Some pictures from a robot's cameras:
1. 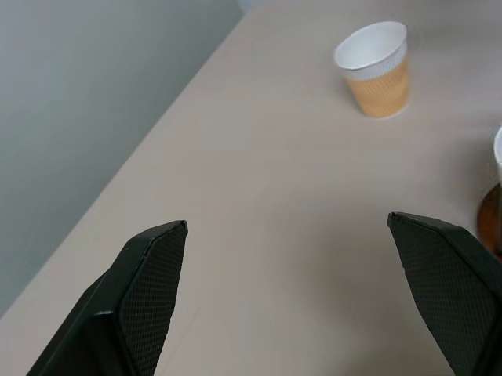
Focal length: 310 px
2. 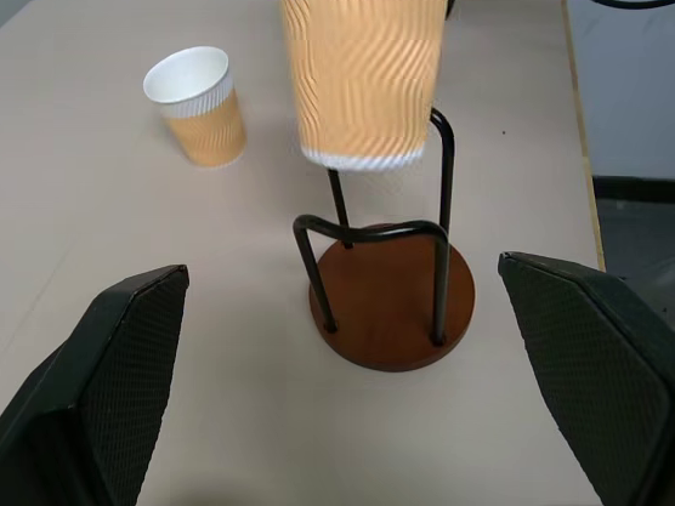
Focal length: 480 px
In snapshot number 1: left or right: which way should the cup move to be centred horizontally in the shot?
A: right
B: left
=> B
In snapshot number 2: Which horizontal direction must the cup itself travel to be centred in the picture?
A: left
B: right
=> B
